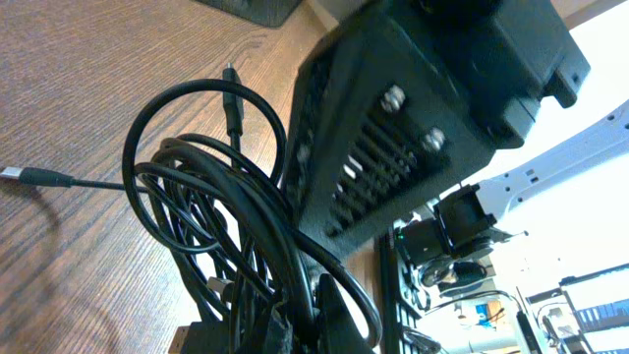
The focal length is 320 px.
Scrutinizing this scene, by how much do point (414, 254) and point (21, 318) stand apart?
43.4 centimetres

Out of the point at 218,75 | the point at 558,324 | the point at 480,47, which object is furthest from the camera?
the point at 558,324

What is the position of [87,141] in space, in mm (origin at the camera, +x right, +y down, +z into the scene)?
(-143, -23, 199)

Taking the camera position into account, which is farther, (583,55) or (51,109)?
(51,109)

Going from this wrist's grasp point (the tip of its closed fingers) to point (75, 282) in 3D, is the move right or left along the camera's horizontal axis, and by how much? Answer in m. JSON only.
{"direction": "left", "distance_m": 0.122}

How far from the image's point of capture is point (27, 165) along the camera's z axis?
0.167 metres

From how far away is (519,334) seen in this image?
1167 mm

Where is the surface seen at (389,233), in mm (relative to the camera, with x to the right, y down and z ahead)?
(113, 84, 484)

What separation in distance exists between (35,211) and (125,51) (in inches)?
5.90

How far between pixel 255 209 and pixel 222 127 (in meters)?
0.236

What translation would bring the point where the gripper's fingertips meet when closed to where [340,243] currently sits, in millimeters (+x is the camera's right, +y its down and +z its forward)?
(10, -11, 15)

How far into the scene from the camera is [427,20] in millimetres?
96

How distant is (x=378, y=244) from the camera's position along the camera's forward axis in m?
0.486

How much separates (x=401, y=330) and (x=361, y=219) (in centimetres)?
33.1

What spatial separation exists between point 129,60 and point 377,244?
1.275 ft

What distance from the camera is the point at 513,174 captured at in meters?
0.385

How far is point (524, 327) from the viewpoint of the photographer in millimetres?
1170

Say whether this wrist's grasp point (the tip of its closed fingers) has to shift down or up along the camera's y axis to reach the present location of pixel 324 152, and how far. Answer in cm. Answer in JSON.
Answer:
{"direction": "up", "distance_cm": 4.2}

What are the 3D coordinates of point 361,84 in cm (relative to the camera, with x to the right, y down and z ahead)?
(1.4, -2.8, 9.4)

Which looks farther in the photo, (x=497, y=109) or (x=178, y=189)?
(x=178, y=189)

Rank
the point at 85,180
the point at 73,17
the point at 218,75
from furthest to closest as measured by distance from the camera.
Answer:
1. the point at 218,75
2. the point at 73,17
3. the point at 85,180

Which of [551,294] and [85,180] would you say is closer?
[85,180]

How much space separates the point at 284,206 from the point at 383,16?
0.065m

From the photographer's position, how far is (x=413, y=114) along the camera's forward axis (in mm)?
101

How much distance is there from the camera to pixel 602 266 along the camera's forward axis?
1236 mm

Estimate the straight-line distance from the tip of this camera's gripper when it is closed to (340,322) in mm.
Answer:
30

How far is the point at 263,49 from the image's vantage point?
46.0 centimetres
